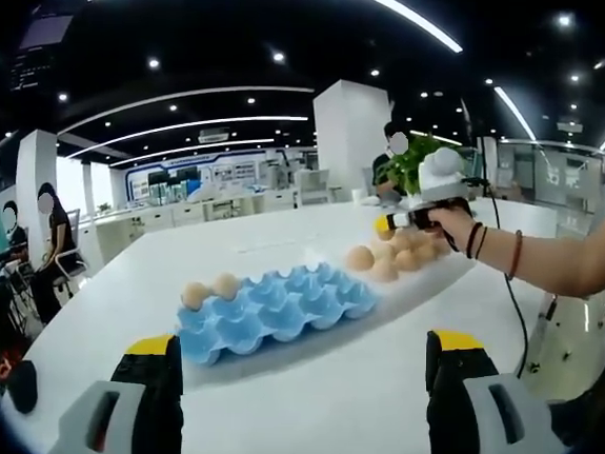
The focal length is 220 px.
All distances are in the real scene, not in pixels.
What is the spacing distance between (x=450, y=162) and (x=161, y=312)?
19.71 inches

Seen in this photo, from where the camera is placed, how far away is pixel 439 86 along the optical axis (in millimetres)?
3187

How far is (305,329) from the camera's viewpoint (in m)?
0.253

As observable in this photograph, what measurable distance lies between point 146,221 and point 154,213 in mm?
149

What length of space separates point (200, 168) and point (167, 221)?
3.609 metres

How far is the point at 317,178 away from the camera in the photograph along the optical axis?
10.999 ft

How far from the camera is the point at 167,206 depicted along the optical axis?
2.396 meters

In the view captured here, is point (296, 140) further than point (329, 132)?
Yes

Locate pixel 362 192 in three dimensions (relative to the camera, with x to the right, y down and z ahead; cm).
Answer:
(36.2, -21.1, 130.9)

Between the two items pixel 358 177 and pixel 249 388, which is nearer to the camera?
pixel 249 388

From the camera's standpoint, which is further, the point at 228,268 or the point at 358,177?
the point at 358,177

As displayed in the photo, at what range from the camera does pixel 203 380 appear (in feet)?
0.550

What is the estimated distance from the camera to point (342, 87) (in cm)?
324.0

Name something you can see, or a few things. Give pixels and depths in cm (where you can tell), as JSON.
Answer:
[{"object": "white tray", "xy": [448, 274], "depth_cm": 34.1}, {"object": "blue egg tray", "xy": [276, 314], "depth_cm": 24.0}, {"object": "black cable", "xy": [512, 299]}]

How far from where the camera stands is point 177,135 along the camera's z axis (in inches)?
201.95

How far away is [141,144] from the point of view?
15.869 feet

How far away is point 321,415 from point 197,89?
445.3 centimetres

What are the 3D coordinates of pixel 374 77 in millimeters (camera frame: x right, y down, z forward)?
(1320, -2759, 3295)
